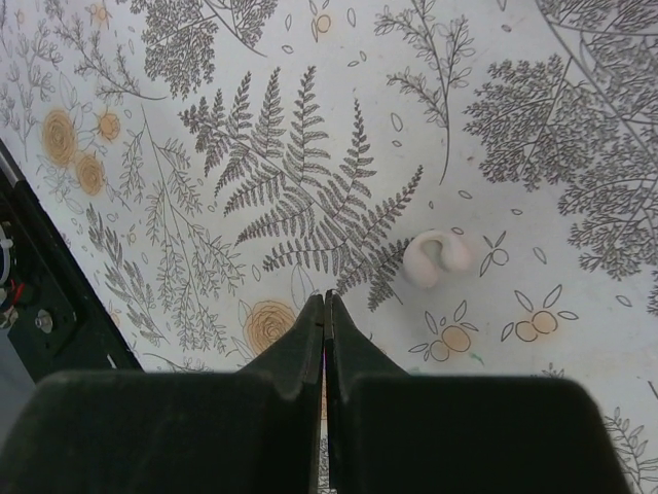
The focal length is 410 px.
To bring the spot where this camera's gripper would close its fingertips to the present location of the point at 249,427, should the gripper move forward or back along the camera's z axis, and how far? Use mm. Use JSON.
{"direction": "back", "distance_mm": 117}

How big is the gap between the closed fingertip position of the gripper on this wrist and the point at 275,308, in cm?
8.0

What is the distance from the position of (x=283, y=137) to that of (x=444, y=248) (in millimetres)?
97

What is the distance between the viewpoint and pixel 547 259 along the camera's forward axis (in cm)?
15.9

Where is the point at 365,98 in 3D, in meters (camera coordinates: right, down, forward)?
(0.016, -0.069, 0.182)

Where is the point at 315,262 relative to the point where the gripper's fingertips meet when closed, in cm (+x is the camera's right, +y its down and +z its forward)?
(-0.6, -1.3, 5.8)

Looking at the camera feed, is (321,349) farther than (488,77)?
No

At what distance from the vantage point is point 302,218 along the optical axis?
20.6cm

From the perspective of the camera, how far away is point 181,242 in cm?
24.7

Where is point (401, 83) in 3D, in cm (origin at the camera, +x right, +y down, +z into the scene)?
(3.1, -7.3, 17.4)

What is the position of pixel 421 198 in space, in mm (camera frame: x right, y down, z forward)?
(40, -23, 178)

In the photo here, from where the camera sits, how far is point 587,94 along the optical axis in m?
0.14

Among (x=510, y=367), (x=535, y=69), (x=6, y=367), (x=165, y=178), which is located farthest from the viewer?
(x=6, y=367)

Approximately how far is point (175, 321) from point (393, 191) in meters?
0.17

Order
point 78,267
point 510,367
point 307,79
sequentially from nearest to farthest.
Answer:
point 510,367 < point 307,79 < point 78,267

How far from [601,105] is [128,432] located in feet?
0.57

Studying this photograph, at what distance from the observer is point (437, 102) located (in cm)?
16.9

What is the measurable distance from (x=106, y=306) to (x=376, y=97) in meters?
0.24

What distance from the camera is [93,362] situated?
31.5cm

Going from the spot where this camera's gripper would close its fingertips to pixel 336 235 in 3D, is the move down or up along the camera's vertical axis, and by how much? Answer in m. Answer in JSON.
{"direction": "up", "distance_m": 0.027}

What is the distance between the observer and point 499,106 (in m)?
0.16

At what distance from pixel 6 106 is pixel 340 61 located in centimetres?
28.5

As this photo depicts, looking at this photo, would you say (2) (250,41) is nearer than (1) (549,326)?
No

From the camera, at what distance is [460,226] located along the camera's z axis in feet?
0.56

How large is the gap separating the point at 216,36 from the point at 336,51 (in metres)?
0.07

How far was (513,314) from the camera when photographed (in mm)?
168

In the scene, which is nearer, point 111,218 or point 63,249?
point 111,218
